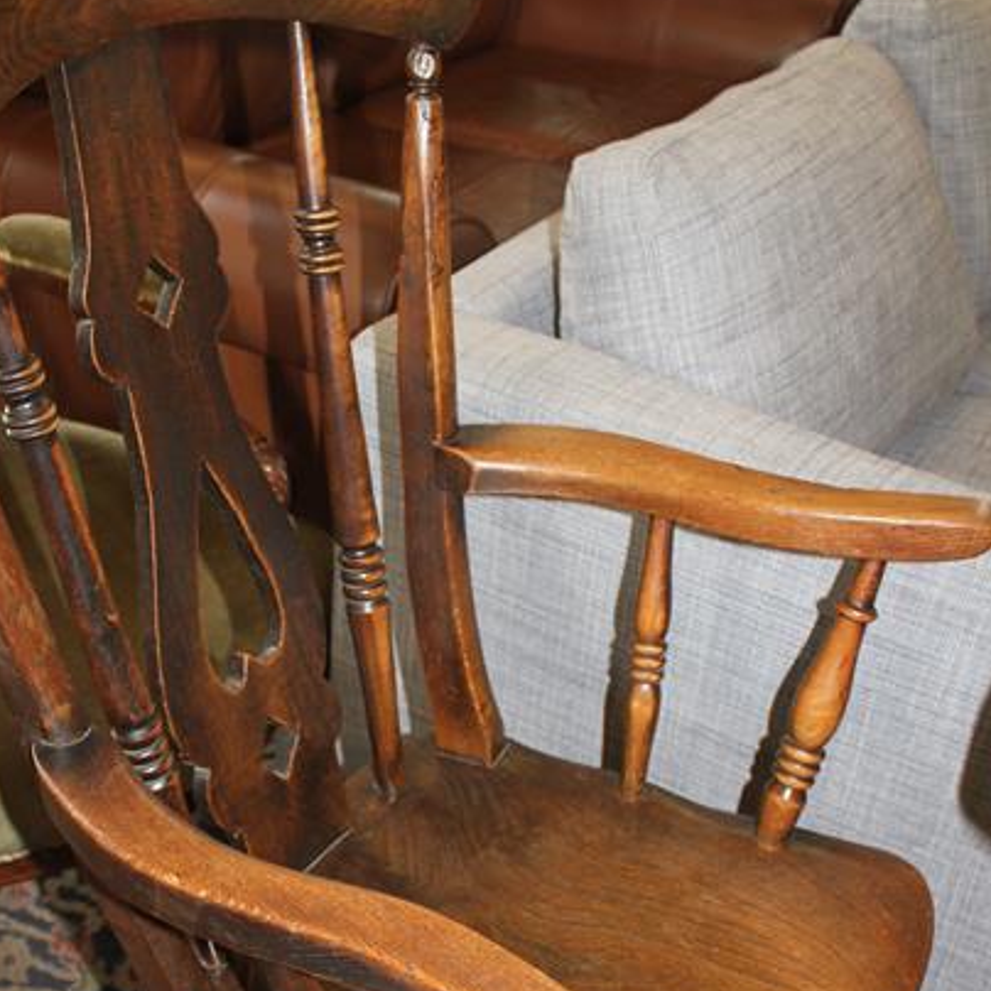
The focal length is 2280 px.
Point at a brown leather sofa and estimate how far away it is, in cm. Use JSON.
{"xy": [506, 72], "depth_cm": 333.7}
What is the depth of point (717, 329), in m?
1.829
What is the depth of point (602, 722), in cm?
189.7
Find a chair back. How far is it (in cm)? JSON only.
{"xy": [148, 280], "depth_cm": 138.6}
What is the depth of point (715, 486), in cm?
152.1
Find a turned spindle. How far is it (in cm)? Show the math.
Location: (342, 425)
Opposite edges: (290, 28), (386, 786)
Apparent size = sqrt((386 - 290)**2 + (786 - 28)**2) = 764 px
True size ~ 51.8 cm
Distance = focal length * true size / apparent size = 2280 * 51.8 / 764 = 154.6 cm
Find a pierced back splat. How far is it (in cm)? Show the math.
Location: (190, 462)
Opposite edges: (94, 57), (293, 859)
Apparent size = sqrt((293 - 94)**2 + (859 - 57)**2) = 826 px
True size ~ 51.6 cm
Distance = focal length * true size / apparent size = 2280 * 51.6 / 826 = 142.4 cm
